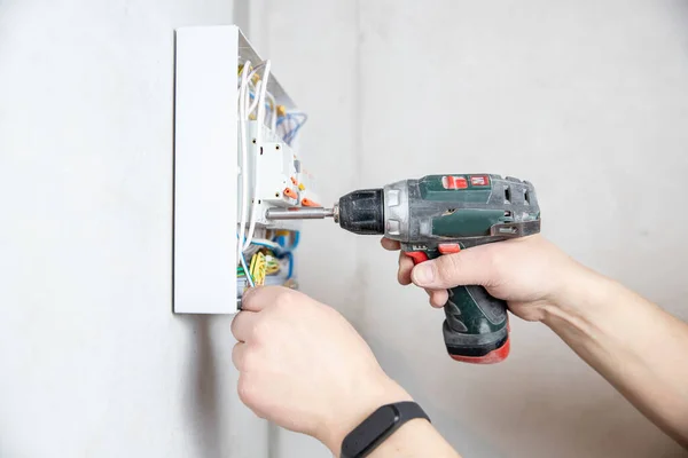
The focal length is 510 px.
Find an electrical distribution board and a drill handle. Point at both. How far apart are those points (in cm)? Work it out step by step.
Electrical distribution board: at (233, 172), depth: about 40.2 cm
Drill handle: at (473, 322), depth: about 47.3 cm
Difference across the image: about 24.7 cm
Depth difference = 47.3 - 40.2 = 7.1 cm
Straight-line distance = sqrt(difference across the image^2 + depth difference^2) = sqrt(24.7^2 + 7.1^2) = 25.7 cm
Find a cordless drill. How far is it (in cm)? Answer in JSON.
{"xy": [442, 234], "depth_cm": 42.7}
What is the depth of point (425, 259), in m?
0.460
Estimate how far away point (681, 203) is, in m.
0.626
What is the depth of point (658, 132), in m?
0.632
